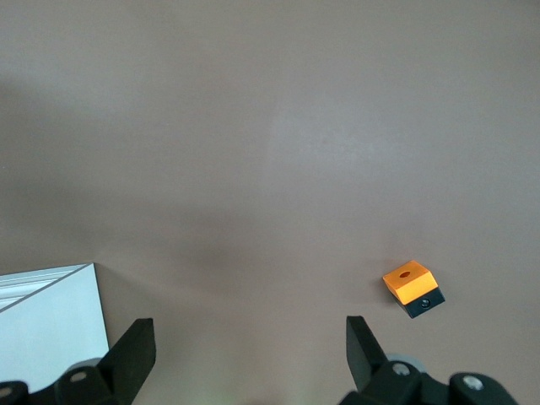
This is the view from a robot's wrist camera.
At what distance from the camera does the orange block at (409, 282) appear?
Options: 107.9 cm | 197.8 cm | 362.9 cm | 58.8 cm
58.8 cm
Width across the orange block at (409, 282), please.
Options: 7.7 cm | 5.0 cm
7.7 cm
